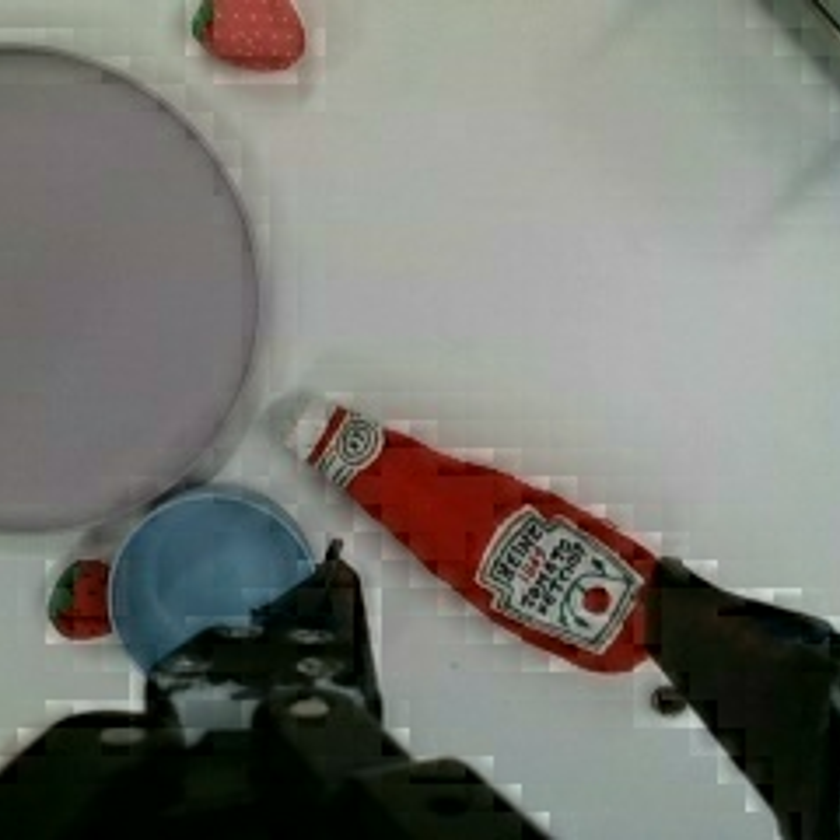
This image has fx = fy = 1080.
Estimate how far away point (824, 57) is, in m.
0.57
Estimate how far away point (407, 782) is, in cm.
8.8
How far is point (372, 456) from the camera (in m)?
0.54
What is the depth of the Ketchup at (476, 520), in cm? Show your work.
Real size ≈ 5.7 cm
Endpoints: (448, 577), (500, 474)
Size in pixels = √((500 − 448)² + (577 − 474)²) = 115 px
Distance = focal length × real size ÷ size in pixels = 1080 × 5.7 ÷ 115 = 53.5 cm
